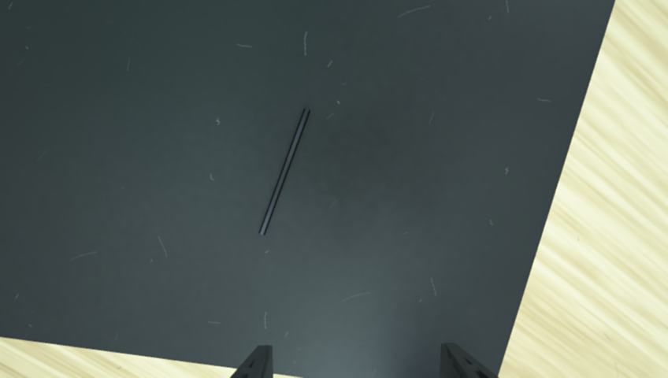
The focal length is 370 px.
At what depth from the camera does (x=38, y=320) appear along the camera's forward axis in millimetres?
210

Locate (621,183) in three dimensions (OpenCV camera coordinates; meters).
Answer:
(0.155, -0.003, 0.198)

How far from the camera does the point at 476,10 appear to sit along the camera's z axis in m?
0.177

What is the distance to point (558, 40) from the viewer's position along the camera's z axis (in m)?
0.181

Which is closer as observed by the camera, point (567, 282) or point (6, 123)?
point (6, 123)

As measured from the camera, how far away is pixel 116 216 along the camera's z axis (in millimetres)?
197

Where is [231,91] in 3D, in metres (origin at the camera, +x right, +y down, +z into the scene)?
(-0.051, -0.049, 0.184)

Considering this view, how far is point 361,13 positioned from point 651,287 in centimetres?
22.4

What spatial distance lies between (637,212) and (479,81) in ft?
0.383

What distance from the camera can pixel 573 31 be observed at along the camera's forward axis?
7.08 inches

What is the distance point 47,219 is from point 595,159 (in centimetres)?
29.4

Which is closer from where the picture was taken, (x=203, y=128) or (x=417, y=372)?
(x=203, y=128)

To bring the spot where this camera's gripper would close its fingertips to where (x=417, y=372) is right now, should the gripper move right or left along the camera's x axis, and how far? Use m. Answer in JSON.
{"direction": "right", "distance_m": 0.042}

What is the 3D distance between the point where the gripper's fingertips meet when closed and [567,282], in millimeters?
148

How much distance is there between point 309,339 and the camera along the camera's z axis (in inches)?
8.49

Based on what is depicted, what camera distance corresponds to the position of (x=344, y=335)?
21.5 centimetres

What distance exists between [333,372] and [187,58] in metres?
0.193

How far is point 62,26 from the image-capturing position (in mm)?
176

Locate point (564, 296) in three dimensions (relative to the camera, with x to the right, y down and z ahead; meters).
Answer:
(0.134, 0.062, 0.213)

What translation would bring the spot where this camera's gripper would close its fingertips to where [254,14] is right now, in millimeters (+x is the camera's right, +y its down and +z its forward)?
(-46, -146, 43)

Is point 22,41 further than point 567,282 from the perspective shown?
No

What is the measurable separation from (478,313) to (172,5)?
23.0 centimetres

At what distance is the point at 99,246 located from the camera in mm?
201

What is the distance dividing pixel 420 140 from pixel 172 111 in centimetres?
12.7
